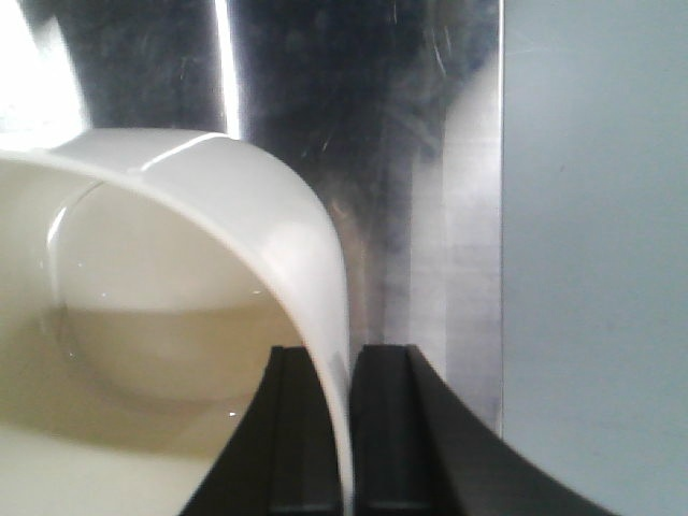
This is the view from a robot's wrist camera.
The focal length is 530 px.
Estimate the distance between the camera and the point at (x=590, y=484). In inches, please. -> 37.8 inches
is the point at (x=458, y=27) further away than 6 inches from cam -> Yes
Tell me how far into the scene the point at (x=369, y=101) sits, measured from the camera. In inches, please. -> 10.6 inches
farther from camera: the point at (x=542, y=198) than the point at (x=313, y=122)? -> Yes
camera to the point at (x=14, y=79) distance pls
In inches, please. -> 11.2 inches
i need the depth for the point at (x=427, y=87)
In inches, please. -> 10.5 inches
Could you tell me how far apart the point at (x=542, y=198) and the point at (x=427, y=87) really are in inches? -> 28.7 inches
